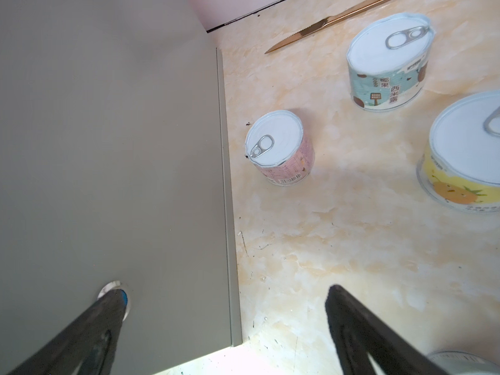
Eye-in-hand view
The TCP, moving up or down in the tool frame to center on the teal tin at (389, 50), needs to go 100 millimeters up.
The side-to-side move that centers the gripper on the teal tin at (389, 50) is 178 millimeters right.
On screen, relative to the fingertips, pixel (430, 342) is lower.
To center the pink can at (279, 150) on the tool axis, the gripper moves 69 millimeters right and 2 millimeters up.
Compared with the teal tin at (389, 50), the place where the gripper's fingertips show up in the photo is lower.
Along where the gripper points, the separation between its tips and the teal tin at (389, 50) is 190 millimeters.
